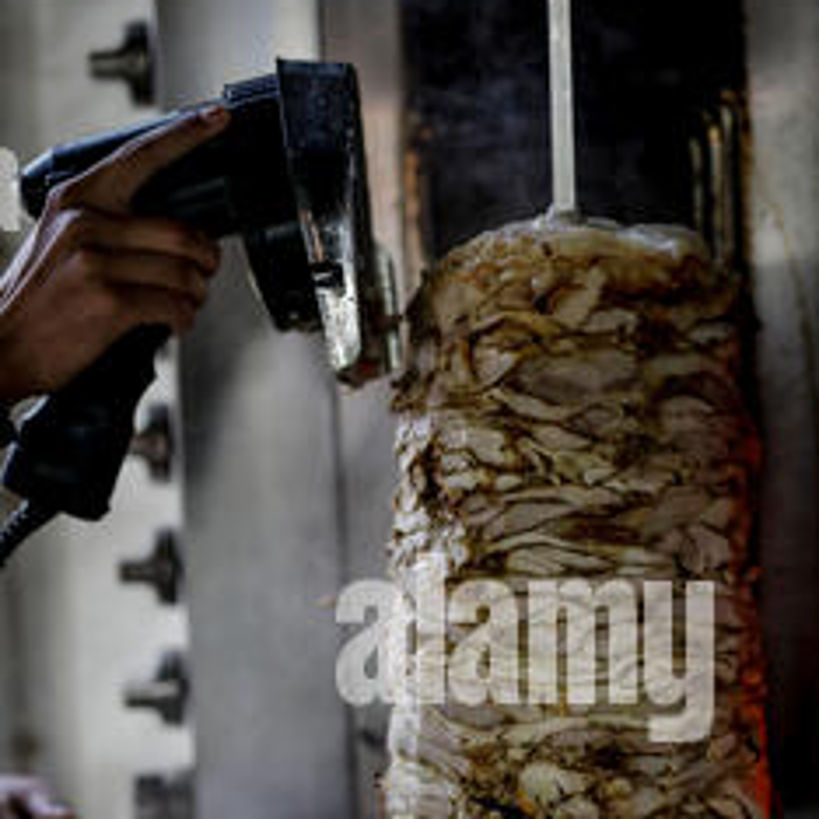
(1) Say the depth of the slicer blade.
A: 256.4 centimeters
B: 73.7 centimeters
C: 169.2 centimeters
D: 111.6 centimeters
Solution: D
(2) Tell me how long the slicer blade is, end to end.
A: 6.5 centimeters
B: 13.8 centimeters
Solution: B
